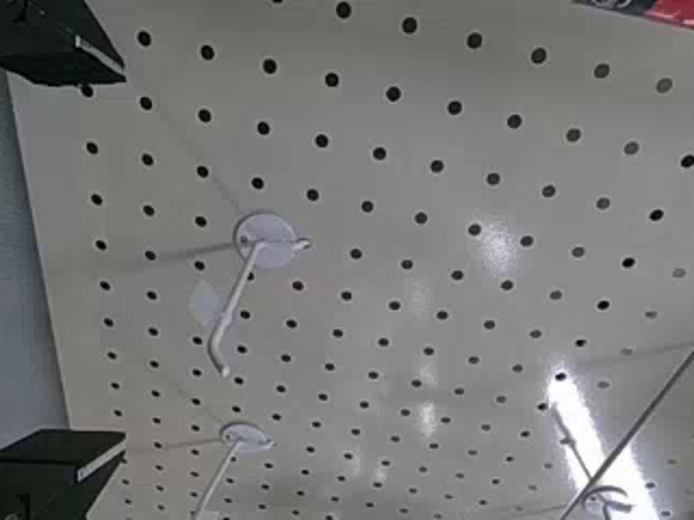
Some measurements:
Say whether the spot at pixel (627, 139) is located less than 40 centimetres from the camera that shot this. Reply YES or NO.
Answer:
YES
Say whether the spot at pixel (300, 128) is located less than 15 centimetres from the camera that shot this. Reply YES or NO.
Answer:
NO
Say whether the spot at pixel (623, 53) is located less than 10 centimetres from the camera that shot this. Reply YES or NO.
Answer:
NO
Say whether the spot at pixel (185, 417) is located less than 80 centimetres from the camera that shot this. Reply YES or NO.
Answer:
YES
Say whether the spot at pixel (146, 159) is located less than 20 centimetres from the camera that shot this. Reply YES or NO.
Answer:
NO
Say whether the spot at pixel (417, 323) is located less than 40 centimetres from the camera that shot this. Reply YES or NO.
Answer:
YES
